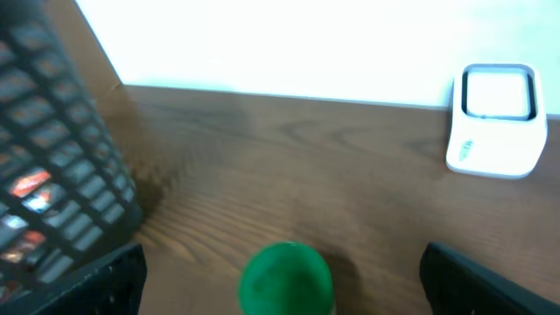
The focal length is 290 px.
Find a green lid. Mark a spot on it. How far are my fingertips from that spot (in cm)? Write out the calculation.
Where the fingertips would meet: at (280, 258), depth ≈ 9.5 cm
Green lid: at (286, 283), depth ≈ 19.2 cm
Forward = object depth − fingertip depth = 19.2 − 9.5 = 9.7 cm
Right of the fingertips ≈ 0.3 cm
Down from the fingertips ≈ 5.2 cm
Distance = √(forward² + right² + down²) = √(9.7² + 0.3² + 5.2²) = 11.0 cm
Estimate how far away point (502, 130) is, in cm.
29.6
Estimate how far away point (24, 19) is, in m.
0.201
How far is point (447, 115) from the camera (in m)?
0.422
